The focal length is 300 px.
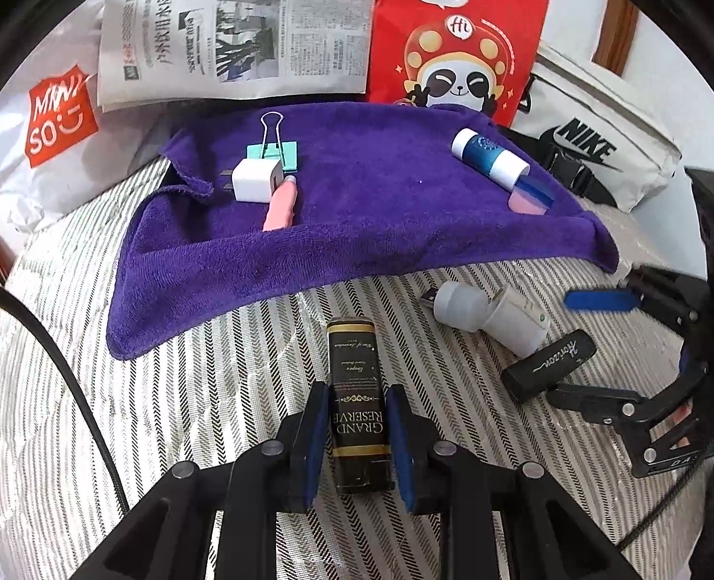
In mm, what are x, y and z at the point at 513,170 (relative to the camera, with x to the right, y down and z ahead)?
(140, -111, 223)

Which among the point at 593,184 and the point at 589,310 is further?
the point at 593,184

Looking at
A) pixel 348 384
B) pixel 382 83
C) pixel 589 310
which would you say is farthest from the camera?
pixel 382 83

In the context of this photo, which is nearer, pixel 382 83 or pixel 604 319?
pixel 604 319

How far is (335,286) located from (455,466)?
0.113 m

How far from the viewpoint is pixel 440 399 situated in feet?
0.415

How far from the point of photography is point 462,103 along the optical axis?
0.988 feet

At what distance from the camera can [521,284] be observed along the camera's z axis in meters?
0.177

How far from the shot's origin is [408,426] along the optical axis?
0.283 feet

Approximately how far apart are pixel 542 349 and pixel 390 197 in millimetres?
146

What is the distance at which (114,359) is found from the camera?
11.8 cm

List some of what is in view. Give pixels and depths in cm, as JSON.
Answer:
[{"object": "teal binder clip", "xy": [272, 152], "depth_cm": 21.3}, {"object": "black Grand Reserve box", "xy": [356, 406], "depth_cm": 11.0}, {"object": "pink stick", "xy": [281, 207], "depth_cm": 17.3}, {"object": "blue-and-white tube", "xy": [489, 158], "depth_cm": 23.6}, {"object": "white charger cube", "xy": [257, 180], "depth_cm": 17.6}, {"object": "striped counter", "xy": [217, 392], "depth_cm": 11.7}]

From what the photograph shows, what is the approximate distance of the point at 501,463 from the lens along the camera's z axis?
0.107m

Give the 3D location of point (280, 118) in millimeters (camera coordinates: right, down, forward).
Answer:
(-75, -172, 248)

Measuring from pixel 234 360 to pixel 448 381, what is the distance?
0.103 meters

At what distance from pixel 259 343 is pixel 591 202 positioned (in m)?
0.443

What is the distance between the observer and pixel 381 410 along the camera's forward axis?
0.362 ft

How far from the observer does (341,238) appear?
0.449ft
